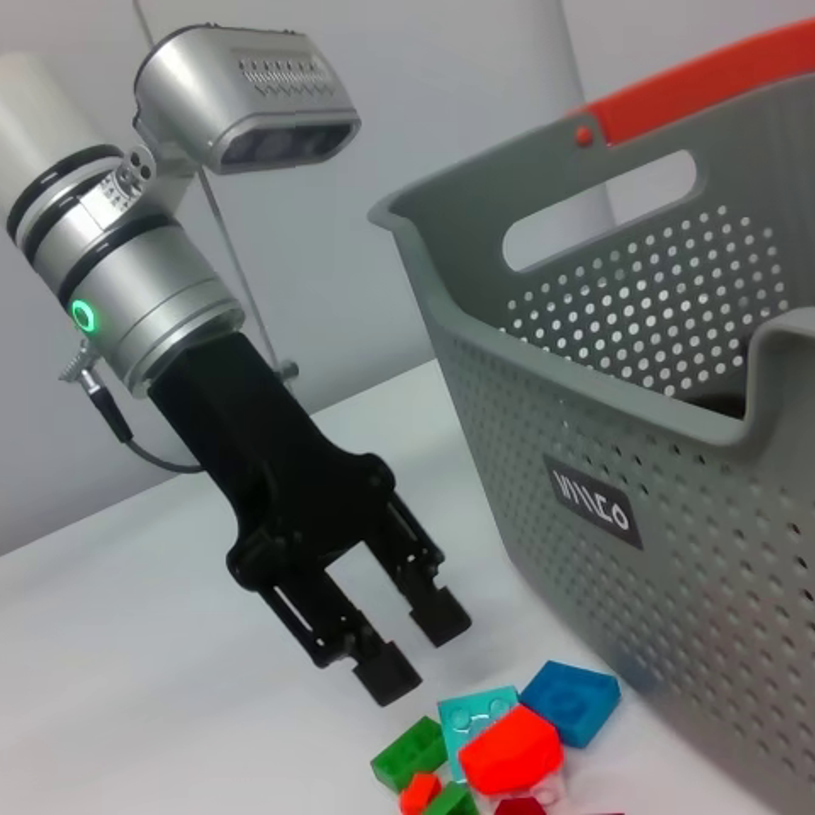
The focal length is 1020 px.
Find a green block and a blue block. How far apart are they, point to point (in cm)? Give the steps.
Green block: at (418, 751), depth ≈ 41.1 cm
Blue block: at (573, 696), depth ≈ 40.9 cm
Gap across the image ≈ 6.5 cm
Depth gap = 41.1 − 40.9 = 0.2 cm
Distance = √(gap across the image² + depth gap²) = √(6.5² + 0.2²) = 6.5 cm
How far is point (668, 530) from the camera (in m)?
0.315
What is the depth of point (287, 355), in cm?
85.1
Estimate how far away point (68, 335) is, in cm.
80.6
